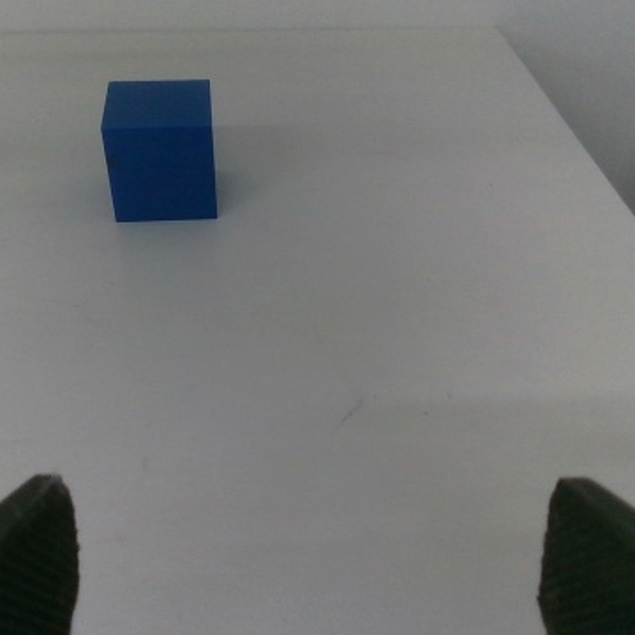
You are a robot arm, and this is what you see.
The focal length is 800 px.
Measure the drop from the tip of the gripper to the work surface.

11.1 cm

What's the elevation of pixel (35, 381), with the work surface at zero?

0.0 cm

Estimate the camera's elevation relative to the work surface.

21.1 cm

